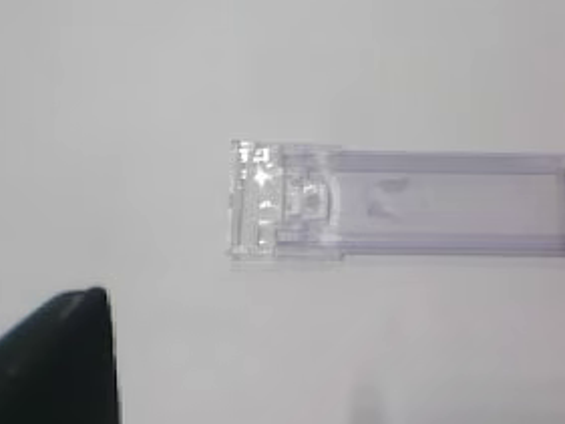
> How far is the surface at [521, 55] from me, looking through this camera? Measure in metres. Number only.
0.335
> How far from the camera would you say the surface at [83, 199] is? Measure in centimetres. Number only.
33.1
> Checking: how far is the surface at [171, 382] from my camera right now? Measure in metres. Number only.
0.311
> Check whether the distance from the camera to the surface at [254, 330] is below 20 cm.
No
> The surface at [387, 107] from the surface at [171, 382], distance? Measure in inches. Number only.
4.4
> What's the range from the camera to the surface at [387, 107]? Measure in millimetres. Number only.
332
